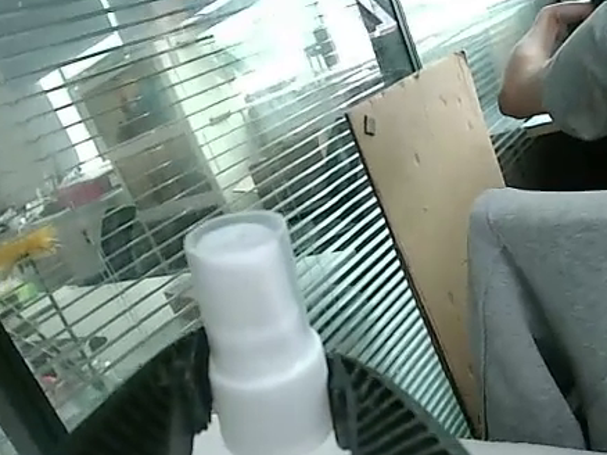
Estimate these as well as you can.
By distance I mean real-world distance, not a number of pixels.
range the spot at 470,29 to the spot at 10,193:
90 centimeters
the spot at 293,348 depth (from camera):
12 centimeters
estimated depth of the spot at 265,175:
88 centimeters
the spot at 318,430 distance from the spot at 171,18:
75 centimeters
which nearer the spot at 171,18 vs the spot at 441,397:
The spot at 171,18
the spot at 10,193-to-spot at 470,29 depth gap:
56 centimeters
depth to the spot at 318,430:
13 centimeters
